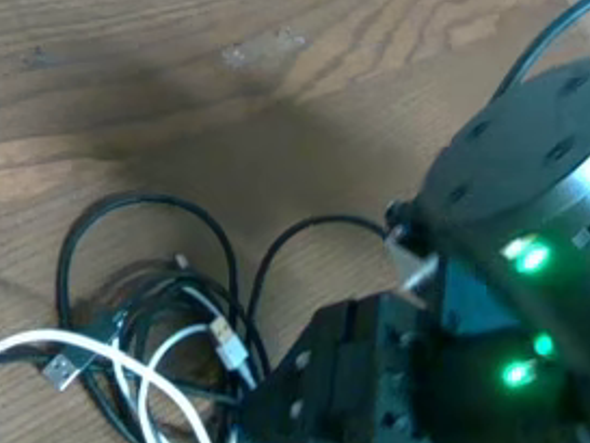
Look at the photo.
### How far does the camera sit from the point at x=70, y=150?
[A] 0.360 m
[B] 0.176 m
A

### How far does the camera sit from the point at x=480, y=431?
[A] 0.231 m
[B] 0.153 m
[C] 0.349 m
A

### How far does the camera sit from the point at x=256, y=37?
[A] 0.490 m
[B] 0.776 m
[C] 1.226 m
A

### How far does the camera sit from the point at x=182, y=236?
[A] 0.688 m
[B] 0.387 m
B

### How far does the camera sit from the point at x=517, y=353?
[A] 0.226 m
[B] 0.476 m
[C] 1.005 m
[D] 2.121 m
A

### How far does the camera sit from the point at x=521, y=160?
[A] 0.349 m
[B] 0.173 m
B

